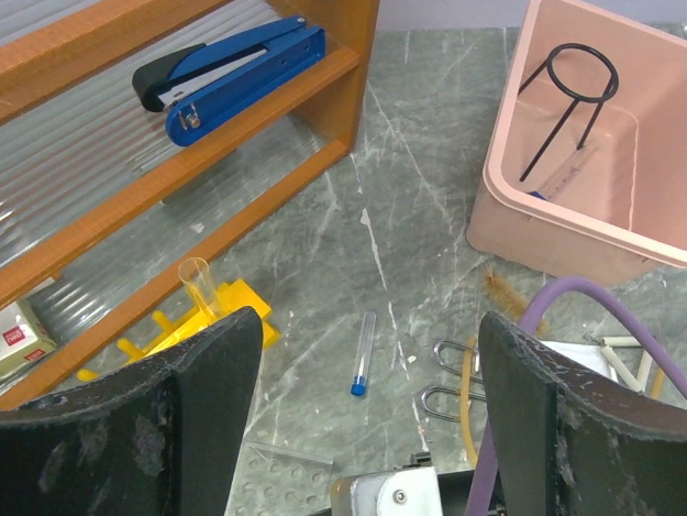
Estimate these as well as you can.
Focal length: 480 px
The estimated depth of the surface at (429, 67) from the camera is 638 mm.
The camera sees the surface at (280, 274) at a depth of 501 mm.
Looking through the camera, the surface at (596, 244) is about 413 mm away.
